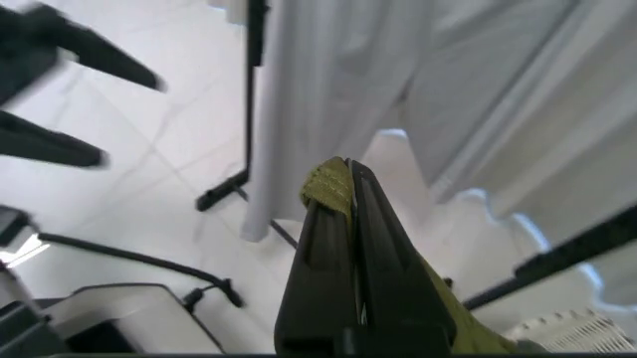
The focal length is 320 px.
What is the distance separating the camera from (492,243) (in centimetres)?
112.4

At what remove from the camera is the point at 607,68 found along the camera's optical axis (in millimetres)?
793

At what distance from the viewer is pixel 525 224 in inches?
46.49

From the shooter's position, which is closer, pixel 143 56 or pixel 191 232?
pixel 191 232

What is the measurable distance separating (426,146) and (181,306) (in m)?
0.598

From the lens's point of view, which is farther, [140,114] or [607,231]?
[140,114]

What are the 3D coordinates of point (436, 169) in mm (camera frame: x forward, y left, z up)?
(732, -271, 15)

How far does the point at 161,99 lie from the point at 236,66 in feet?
1.228

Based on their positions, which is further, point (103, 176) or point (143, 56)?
point (143, 56)

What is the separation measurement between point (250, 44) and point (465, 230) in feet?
3.046

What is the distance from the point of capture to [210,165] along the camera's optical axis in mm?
1113

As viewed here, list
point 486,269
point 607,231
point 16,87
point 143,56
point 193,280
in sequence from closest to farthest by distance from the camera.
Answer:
1. point 16,87
2. point 607,231
3. point 193,280
4. point 486,269
5. point 143,56

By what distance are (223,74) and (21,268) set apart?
97.5 cm

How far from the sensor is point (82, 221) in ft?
2.943

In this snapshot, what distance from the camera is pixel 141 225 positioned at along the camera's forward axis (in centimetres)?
93.6

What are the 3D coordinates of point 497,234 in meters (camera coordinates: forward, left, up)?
(1.151, -0.649, -0.210)

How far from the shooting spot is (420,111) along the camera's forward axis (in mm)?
626

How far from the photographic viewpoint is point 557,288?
41.86 inches

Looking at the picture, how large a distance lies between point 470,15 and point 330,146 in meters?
0.308

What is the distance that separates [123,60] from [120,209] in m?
0.797

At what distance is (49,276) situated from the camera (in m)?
0.792

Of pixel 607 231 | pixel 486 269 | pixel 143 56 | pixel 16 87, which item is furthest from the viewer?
pixel 143 56

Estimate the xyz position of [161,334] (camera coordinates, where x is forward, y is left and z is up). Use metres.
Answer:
(0.570, 0.279, -0.286)
